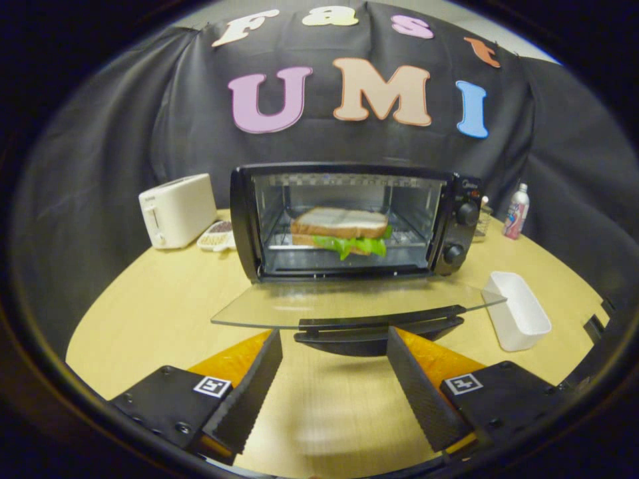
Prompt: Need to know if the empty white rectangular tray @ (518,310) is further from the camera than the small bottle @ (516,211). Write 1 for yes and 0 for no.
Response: 0

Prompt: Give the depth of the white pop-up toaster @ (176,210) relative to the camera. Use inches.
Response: 16.4in

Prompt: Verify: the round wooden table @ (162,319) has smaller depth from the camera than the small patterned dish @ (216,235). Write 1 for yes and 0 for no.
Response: 1

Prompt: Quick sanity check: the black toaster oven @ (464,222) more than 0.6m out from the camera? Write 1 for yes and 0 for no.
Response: 0

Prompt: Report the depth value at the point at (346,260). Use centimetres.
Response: 32.1cm

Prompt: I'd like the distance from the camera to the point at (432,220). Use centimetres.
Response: 28.5cm

